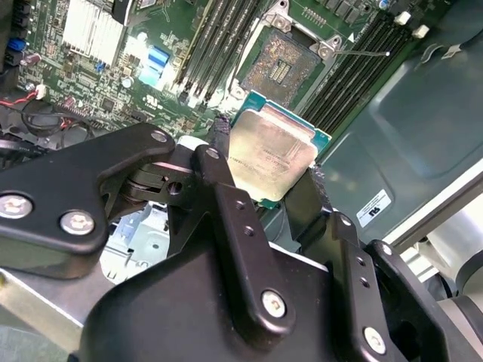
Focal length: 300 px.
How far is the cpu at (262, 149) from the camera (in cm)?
15.0
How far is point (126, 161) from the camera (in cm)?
8.6
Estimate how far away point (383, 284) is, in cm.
10.4
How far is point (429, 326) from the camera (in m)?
0.09
